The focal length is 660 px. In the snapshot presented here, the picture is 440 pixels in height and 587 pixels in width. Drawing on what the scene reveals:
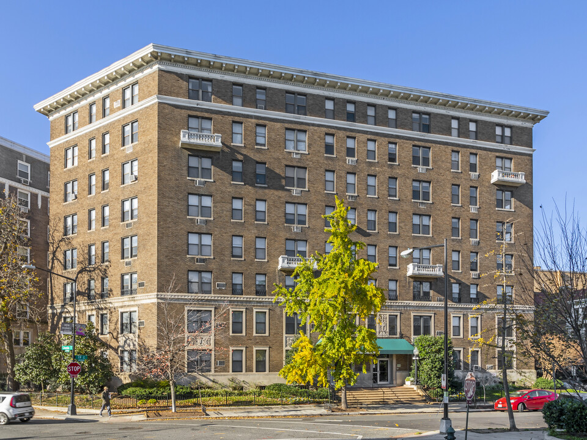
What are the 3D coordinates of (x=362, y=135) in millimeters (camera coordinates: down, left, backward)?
(-7294, -5975, -57226)

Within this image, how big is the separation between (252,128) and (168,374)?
67.8 feet

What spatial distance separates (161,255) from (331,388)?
1581 cm

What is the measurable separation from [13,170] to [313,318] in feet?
122

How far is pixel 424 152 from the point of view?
195ft

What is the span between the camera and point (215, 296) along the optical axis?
166 ft

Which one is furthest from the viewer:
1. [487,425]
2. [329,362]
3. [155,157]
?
[155,157]

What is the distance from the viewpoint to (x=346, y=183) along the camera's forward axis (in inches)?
2214

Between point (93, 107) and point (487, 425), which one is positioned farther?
point (93, 107)

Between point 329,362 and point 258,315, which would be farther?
point 258,315

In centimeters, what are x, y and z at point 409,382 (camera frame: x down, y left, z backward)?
(1345, -961, -5489)

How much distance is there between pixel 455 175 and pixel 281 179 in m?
16.9

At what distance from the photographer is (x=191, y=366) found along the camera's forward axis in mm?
48857

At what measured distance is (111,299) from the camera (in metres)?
52.1

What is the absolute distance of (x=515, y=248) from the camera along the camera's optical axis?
61.6 m

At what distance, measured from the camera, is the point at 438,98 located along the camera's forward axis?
195ft

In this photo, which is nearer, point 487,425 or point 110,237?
point 487,425

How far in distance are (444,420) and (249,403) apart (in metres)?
16.3

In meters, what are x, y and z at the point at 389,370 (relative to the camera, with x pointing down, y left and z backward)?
(12.72, -8.13, -56.12)

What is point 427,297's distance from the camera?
58.4m

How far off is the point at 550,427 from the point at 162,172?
31828mm

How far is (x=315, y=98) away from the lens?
184 feet

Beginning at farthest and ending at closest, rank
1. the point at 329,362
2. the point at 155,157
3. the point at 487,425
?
1. the point at 155,157
2. the point at 329,362
3. the point at 487,425
